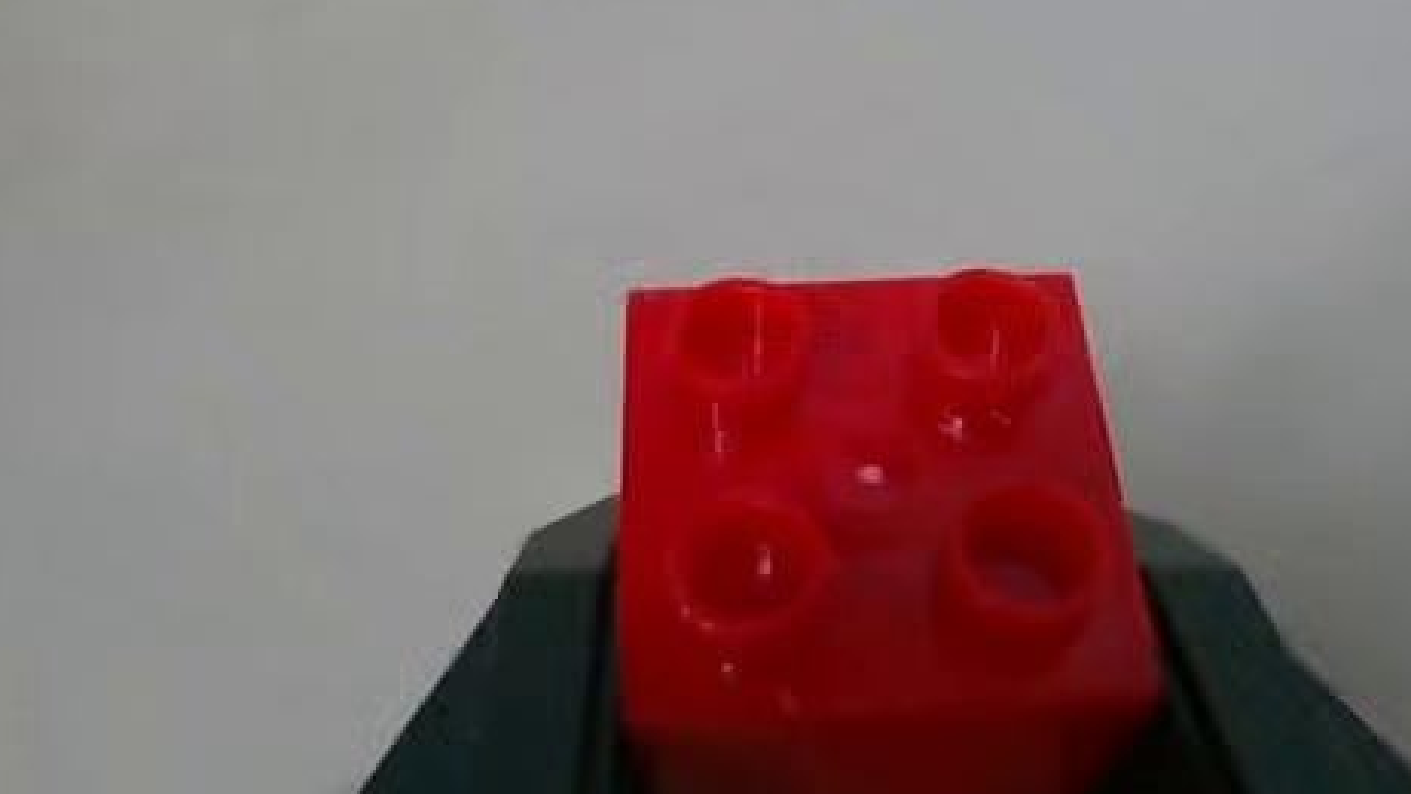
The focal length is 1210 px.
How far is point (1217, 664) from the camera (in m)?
0.068
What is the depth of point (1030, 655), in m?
0.066
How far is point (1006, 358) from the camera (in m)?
0.076
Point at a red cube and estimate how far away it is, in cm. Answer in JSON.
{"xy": [887, 648], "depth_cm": 6.7}
